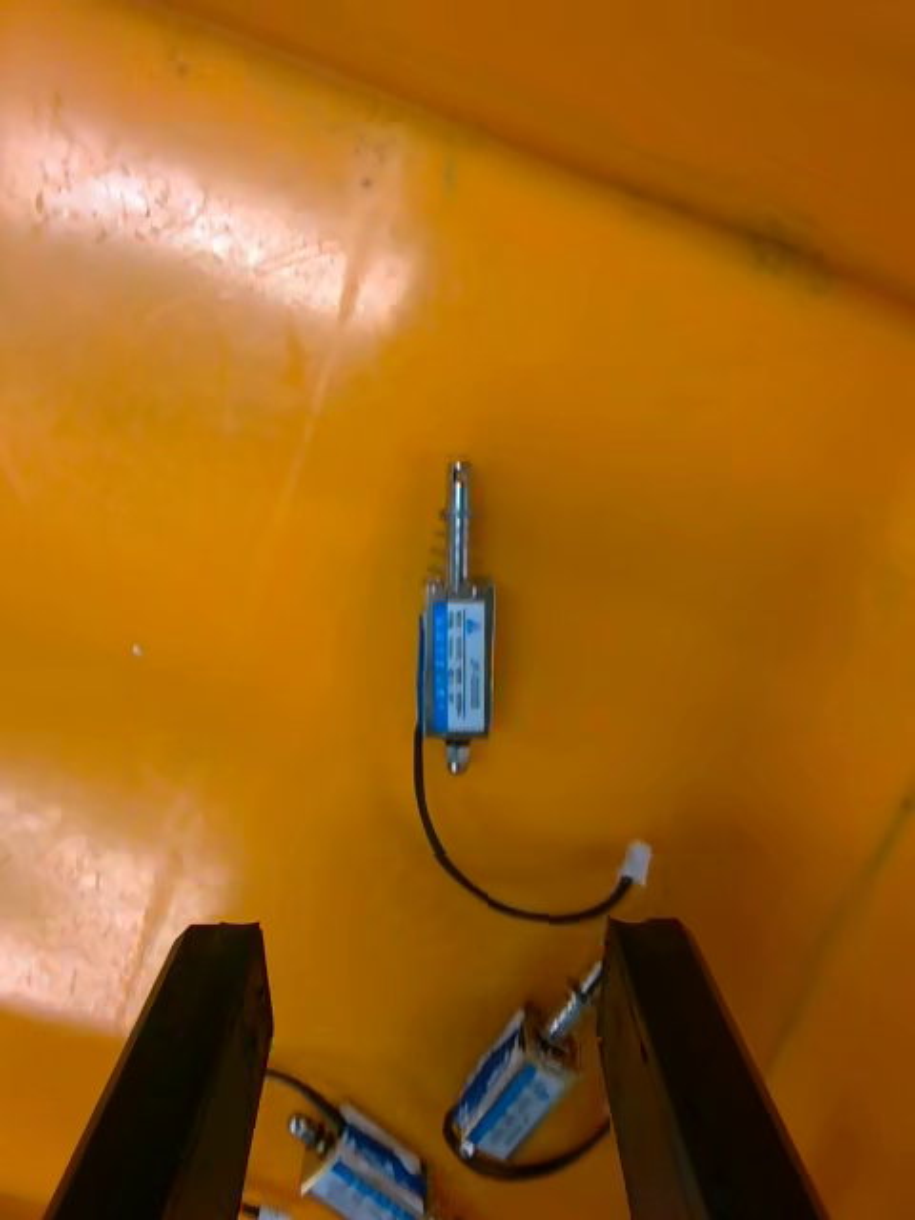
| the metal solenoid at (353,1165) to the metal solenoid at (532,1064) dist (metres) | 0.050 |
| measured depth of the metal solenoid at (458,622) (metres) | 0.143 |
